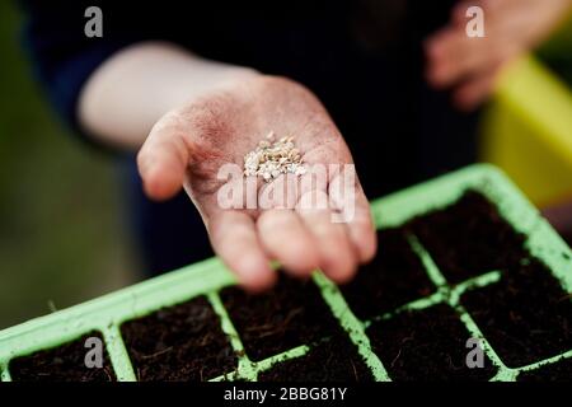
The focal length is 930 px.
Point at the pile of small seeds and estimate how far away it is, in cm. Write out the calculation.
Location: (273, 159)
Edges: (244, 162), (300, 155)
Apparent span = √((300 − 244)² + (162 − 155)²) = 56 px
Physical span ≈ 2.2 cm
Depth = focal length × physical span ÷ apparent span = 930 × 2.2 ÷ 56 = 36.5 cm
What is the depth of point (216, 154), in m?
0.36
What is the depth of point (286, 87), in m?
0.39
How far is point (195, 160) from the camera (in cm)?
34.7
